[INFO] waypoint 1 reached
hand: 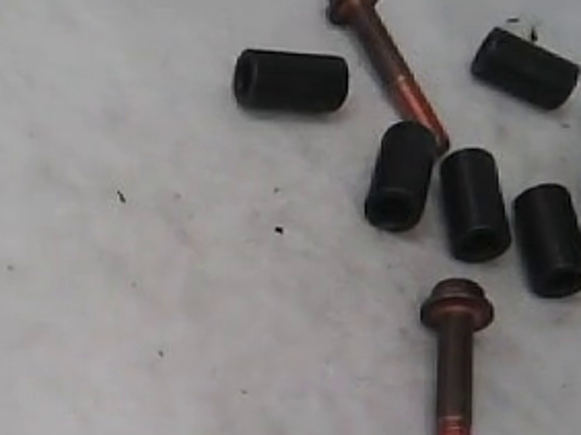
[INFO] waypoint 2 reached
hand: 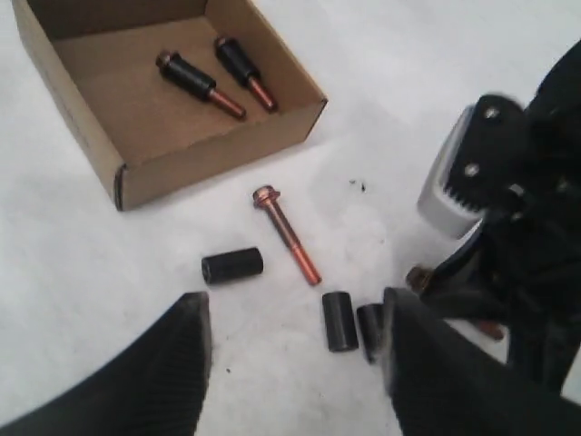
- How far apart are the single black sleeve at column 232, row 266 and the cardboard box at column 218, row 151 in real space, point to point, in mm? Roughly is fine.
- approx. 69mm
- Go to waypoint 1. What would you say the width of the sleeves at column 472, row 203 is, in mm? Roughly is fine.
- approx. 18mm
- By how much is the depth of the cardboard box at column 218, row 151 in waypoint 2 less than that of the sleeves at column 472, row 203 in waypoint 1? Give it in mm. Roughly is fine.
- 48mm
